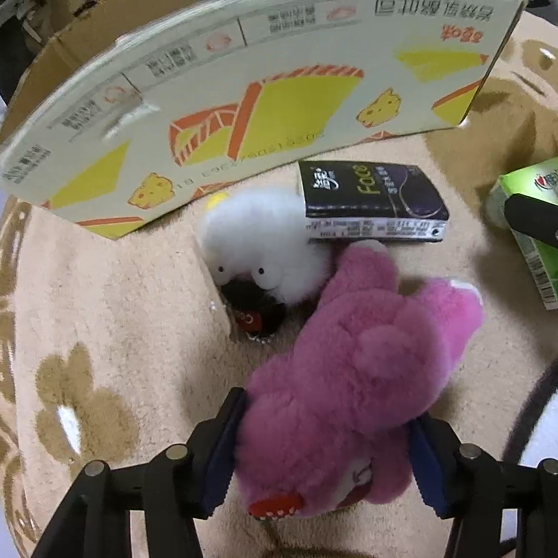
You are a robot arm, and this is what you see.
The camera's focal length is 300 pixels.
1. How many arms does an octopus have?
An octopus has eight arms.
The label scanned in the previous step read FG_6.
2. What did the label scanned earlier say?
FG_6
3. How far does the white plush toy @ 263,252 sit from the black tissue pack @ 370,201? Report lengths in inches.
1.9 inches.
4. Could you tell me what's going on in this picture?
A black two-fingered gripper is around a pink plush toy on a beige flower-patterned blanket, with a white fluffy toy, small packs and a printed box nearby.
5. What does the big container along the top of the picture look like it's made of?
Printed cardboard
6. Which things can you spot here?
A pink plush toy, a white fluffy toy, a black pack, part of a green pack, a printed box, a patterned blanket and a black gripper.
